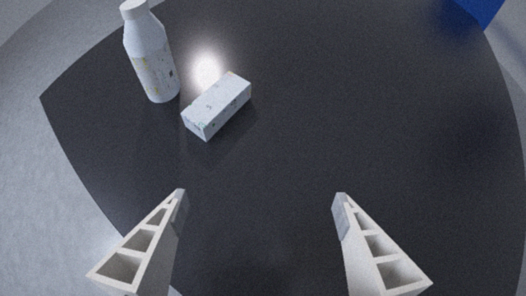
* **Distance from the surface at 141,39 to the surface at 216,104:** 0.110 m
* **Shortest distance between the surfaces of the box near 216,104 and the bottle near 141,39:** 0.048 m
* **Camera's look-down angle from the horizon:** 63°
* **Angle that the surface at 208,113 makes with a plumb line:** 90°
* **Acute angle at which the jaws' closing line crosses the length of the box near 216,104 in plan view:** 55°
